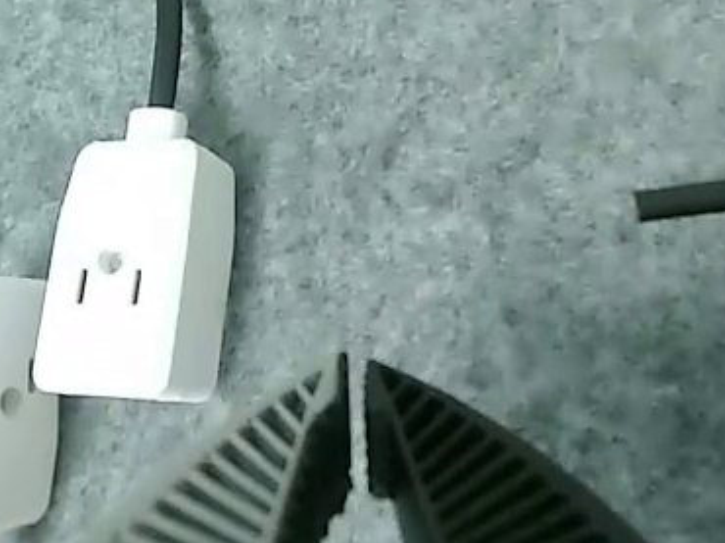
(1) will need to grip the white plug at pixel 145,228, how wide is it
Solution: 0.034 meters
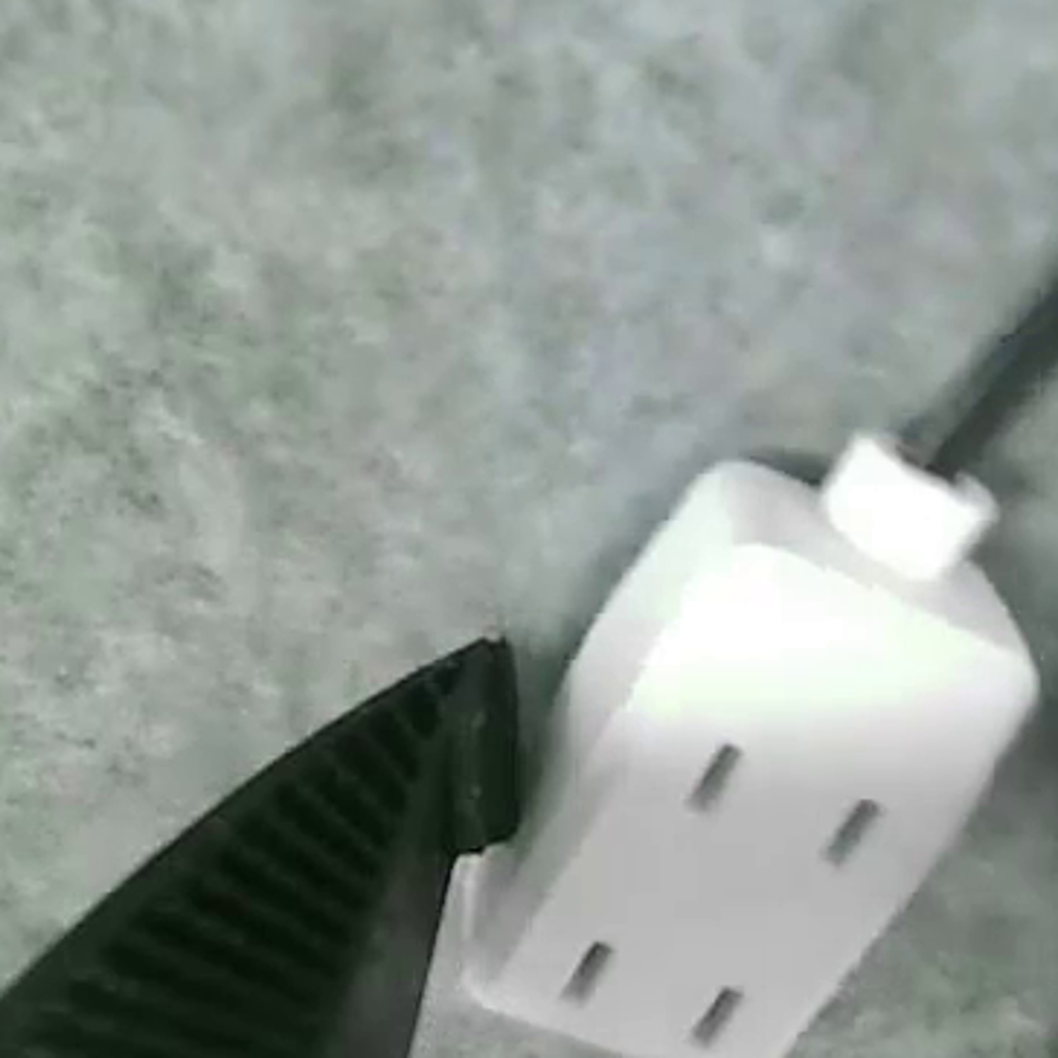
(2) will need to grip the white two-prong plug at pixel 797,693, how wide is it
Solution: 0.032 meters
